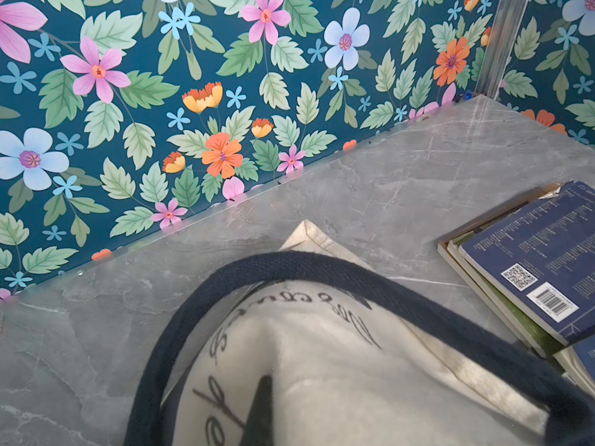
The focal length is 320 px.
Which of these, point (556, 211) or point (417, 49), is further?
point (417, 49)

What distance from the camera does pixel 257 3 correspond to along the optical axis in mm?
434

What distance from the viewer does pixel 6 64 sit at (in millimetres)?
356

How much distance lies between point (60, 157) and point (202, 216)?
226 mm

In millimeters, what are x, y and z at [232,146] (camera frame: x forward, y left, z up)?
(541, 113, 123)

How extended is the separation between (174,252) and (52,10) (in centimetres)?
33.6

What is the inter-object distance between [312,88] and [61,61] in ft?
1.170

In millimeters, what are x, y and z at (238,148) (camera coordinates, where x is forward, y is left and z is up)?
(549, 104, 121)

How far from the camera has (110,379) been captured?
15.86 inches

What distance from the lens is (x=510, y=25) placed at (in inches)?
24.64

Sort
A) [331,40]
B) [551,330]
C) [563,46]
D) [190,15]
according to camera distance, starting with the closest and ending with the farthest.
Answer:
[551,330] < [190,15] < [331,40] < [563,46]

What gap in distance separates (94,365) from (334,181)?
0.447 metres

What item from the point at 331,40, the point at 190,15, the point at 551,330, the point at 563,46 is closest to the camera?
the point at 551,330

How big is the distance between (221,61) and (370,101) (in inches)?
11.62

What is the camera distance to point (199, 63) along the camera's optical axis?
0.446 metres

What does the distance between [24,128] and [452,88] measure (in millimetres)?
763

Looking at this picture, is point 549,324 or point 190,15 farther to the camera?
point 190,15

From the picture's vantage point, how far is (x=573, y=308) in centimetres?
34.8

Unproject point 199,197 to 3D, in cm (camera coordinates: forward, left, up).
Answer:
(57.1, 17.9, 4.5)

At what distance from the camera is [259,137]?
0.554 m

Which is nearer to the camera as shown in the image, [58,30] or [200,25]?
[58,30]

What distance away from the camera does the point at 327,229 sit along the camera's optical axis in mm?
517

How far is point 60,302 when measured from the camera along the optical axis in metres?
0.489
